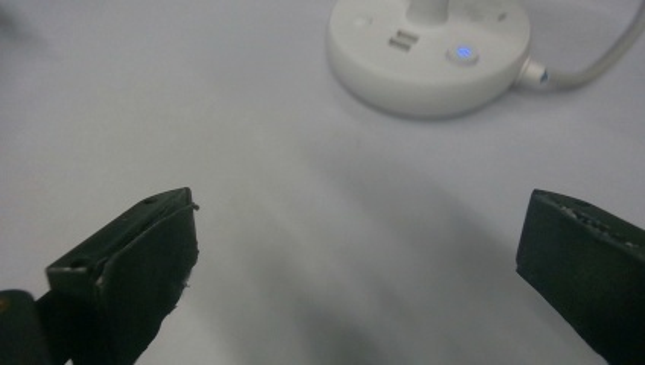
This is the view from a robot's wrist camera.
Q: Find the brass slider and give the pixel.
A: Not in frame.
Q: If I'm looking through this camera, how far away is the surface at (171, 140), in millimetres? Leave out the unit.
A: 193
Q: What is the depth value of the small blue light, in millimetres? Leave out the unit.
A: 173
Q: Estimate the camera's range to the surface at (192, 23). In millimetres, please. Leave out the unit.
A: 256
